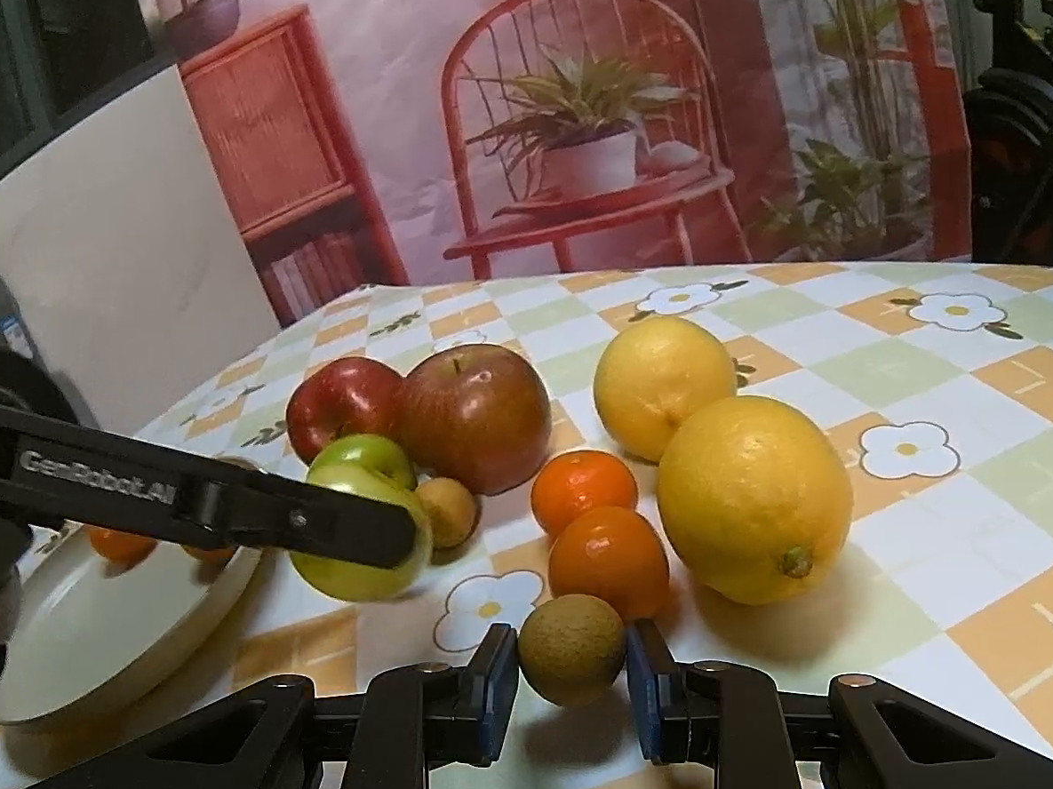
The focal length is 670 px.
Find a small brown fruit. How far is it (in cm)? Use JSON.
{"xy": [572, 649], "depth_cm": 13.6}
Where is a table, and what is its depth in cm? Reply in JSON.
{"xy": [1048, 412], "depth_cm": 22.0}
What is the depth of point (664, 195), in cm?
94.5
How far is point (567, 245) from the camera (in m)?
0.961
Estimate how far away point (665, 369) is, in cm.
23.6
